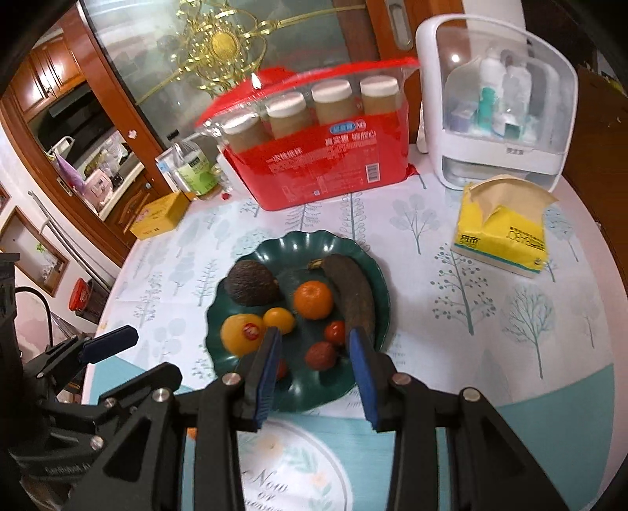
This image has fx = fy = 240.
(1) To switch this shot from landscape to portrait, suppose you rotate it a quarter turn to the right, clockwise. Would the wrinkled red fruit located at [321, 357] then sit below or above the yellow packet located at [500, 231]?
Solution: above
(2) Which piece, right or left, would the wrinkled red fruit located at [321, 357] land in if the picture were sliced top to bottom at a point between the yellow packet located at [500, 231] and the wrinkled red fruit located at [321, 357]?
Solution: left
